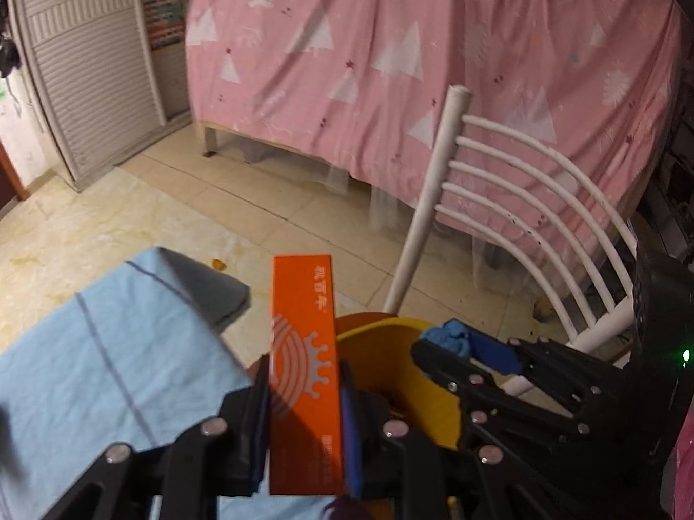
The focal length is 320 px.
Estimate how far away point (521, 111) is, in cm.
75.6
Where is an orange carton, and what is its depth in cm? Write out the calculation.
Pixel: (305, 416)
Opposite edges: (270, 375), (338, 375)
Size in pixels = 338 - 270 = 68 px
Physical size: about 2.3 cm
Distance = focal length * physical size / size in pixels = 320 * 2.3 / 68 = 10.8 cm
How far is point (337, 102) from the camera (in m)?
1.053
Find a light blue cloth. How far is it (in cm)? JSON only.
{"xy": [129, 363], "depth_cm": 19.8}
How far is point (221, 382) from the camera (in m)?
0.195
